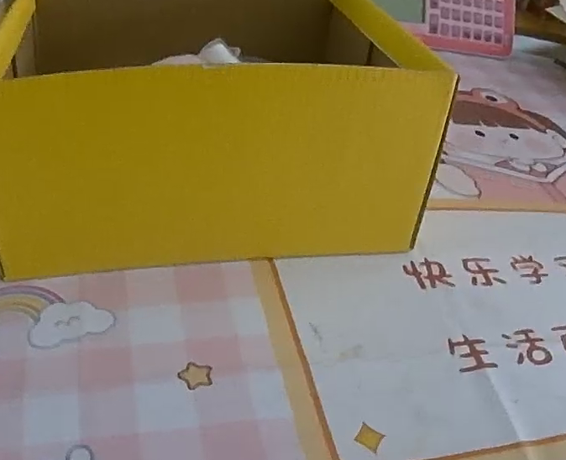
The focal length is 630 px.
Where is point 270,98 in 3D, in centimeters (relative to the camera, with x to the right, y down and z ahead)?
(-0.6, -6.4, 29.8)

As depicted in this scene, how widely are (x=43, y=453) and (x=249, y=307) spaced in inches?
5.16

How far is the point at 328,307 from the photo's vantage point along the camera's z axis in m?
0.332

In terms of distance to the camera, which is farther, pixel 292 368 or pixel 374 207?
pixel 374 207

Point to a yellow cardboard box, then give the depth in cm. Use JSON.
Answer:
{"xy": [196, 169], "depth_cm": 31.2}

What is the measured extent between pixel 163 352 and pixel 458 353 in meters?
0.152

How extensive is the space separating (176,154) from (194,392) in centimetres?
11.5

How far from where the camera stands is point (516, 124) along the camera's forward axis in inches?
22.77

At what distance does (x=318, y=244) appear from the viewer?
0.360 m

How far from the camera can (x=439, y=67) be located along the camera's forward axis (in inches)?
12.69

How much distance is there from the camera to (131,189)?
12.25 inches

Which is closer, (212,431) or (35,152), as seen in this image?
(212,431)

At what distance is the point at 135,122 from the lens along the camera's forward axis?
290 mm

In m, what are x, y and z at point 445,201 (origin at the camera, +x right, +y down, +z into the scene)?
(0.114, -0.023, 0.437)

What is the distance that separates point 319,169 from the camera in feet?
1.078

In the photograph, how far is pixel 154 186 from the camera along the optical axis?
0.313 metres

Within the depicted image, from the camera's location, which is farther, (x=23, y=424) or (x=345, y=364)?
(x=345, y=364)

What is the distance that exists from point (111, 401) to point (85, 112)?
134 mm
